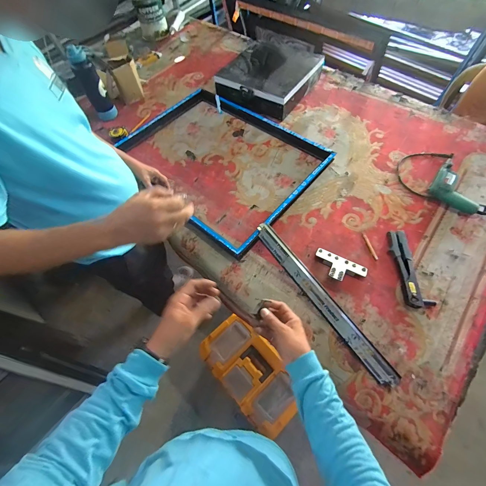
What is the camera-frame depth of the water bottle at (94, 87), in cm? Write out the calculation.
Edge pixels: (70, 43), (111, 120)
True size parallel to the image plane ≈ 37.8 cm
Size in the image = √((111 - 70)² + (120 - 43)²) = 87 px
Focal length ≈ 250 px
Distance from the camera = focal length · true size / size in the image = 250 · 37.8 / 87 = 108.6 cm
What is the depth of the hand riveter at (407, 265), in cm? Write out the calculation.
Edge pixels: (388, 231), (423, 307)
True size parallel to the image plane ≈ 25.4 cm
Size in the image = √((423 - 388)² + (307 - 231)²) = 84 px
Distance from the camera = focal length · true size / size in the image = 250 · 25.4 / 84 = 75.6 cm
